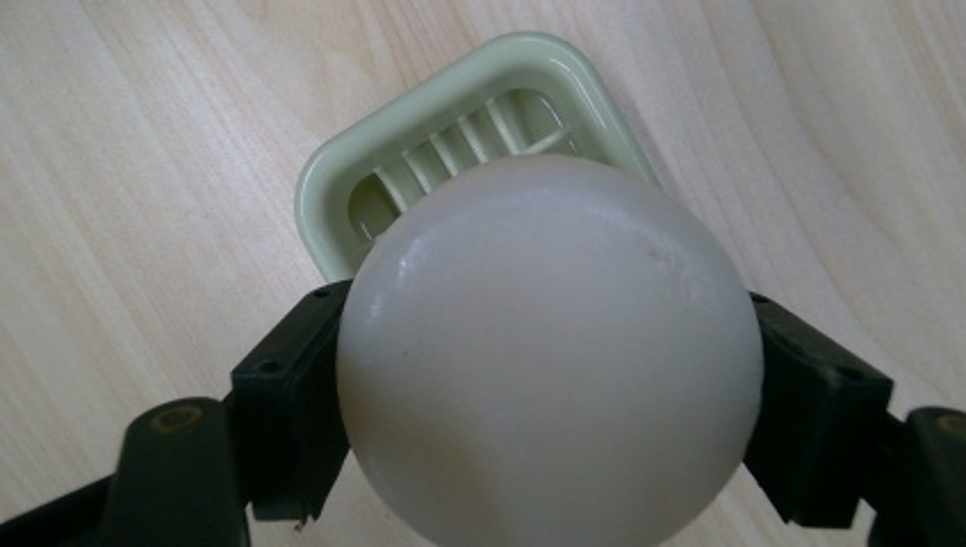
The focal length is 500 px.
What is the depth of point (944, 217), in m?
0.148
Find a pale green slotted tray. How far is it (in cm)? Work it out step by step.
Position in the image: (518, 101)
Opposite edges: (296, 197), (609, 99)
Apparent size = √((609 - 296)² + (197 - 99)²) = 328 px
True size ≈ 8.0 cm
Distance = focal length × true size / apparent size = 500 × 8.0 / 328 = 12.2 cm
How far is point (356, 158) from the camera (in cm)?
12.3
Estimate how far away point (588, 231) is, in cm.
6.8
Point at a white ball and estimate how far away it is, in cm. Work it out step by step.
Position in the image: (552, 343)
Opposite edges: (340, 352), (759, 352)
Apparent size = 759 - 340 = 419 px
True size ≈ 6.3 cm
Distance = focal length × true size / apparent size = 500 × 6.3 / 419 = 7.5 cm
